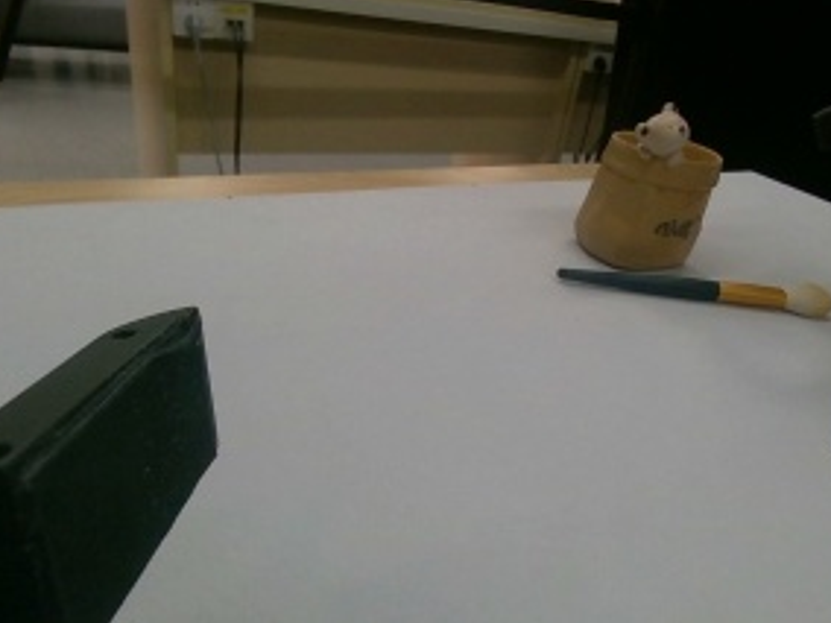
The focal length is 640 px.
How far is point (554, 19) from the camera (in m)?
1.752
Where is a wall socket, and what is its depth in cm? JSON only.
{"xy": [212, 13], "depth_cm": 143.4}
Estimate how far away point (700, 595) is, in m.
0.205
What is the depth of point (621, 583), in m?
0.204
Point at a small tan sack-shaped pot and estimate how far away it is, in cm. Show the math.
Position in the image: (642, 212)
Endpoints: (592, 183), (699, 220)
Span in the image = sqrt((699 - 592)**2 + (220 - 183)**2) = 113 px
True span ~ 7.5 cm
Distance = focal length * true span / span in the image = 640 * 7.5 / 113 = 42.5 cm
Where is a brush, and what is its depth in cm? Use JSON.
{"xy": [806, 299], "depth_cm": 40.2}
